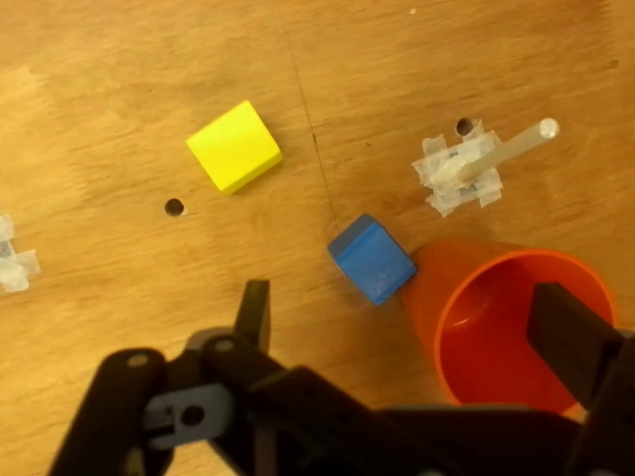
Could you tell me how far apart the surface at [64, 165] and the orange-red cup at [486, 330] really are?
Measured in 3D, the distance from the surface at [64, 165] to the orange-red cup at [486, 330] is 24 cm.
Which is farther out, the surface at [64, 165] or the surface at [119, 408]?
Looking at the surface at [64, 165] and the surface at [119, 408], the one further back is the surface at [64, 165].
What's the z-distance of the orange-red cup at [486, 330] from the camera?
Looking through the camera, the orange-red cup at [486, 330] is about 27 cm away.
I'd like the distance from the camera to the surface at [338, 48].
The surface at [338, 48] is at a depth of 25 cm.
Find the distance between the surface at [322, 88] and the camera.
The camera depth at the surface at [322, 88] is 25 cm.
